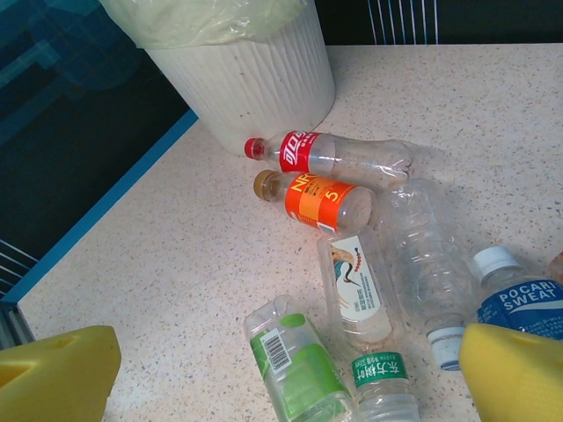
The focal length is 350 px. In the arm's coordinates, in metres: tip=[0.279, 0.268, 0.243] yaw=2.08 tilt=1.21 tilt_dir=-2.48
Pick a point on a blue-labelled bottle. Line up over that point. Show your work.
Blue-labelled bottle: pixel (521, 306)
Spot straight below the gripper: below the picture
Gap right in the picture ≈ 0.100 m
Gap up in the picture ≈ 0.069 m
Picture right, in the arm's axes = (cos(yaw), sin(yaw)) = (cos(2.08), sin(2.08)) = (-0.487, 0.873)
Picture up, in the arm's axes = (-sin(yaw), cos(yaw)) = (-0.873, -0.487)
Move = gap right × picture right + gap up × picture up = 0.100 × (-0.487, 0.873) + 0.069 × (-0.873, -0.487) = (-0.109, 0.054) m
Goal = tip + move = (0.279, 0.268) + (-0.109, 0.054) = (0.170, 0.322) m
Distance to move = √((-0.109)² + 0.054²) = 0.122 m
Lined up to begin with (within 0.02 m)? 0.122 ≥ 0.02, so no
